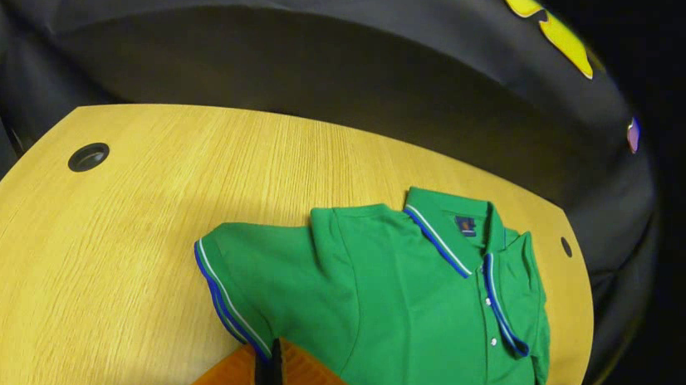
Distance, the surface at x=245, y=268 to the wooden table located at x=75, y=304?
Straight line: 137 mm.
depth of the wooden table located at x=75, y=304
That's 95 mm.
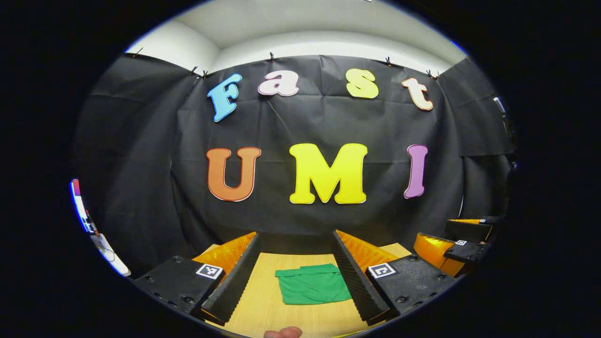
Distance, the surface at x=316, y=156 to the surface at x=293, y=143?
Straight line: 119 mm.
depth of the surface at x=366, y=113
That's 633 mm.
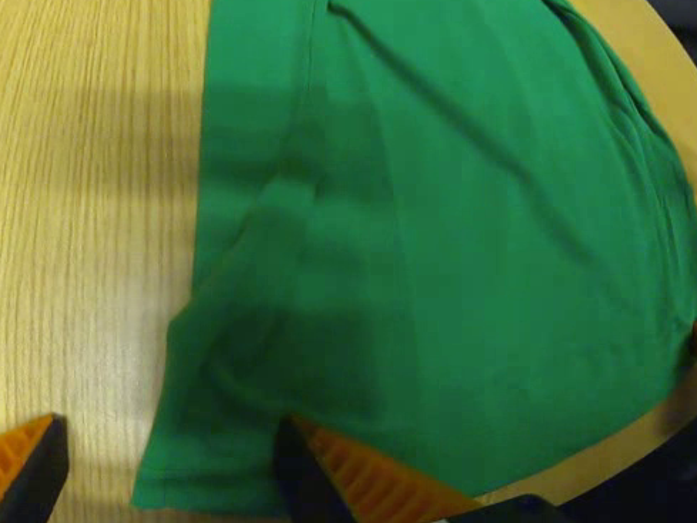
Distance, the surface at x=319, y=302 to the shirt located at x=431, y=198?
Straight line: 70 mm.
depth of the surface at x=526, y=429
That's 177 mm.
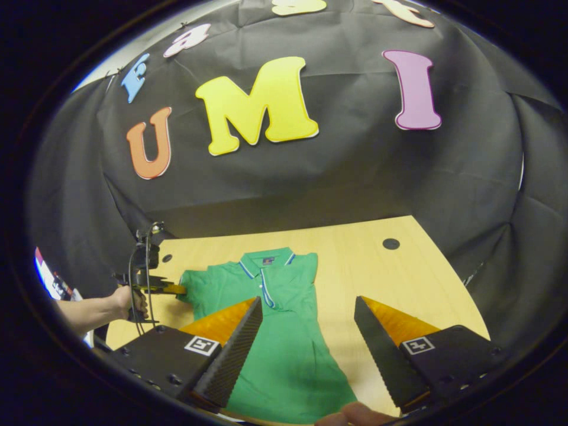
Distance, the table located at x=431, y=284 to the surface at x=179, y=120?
Straight line: 940 mm.
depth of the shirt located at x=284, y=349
That's 294 mm.
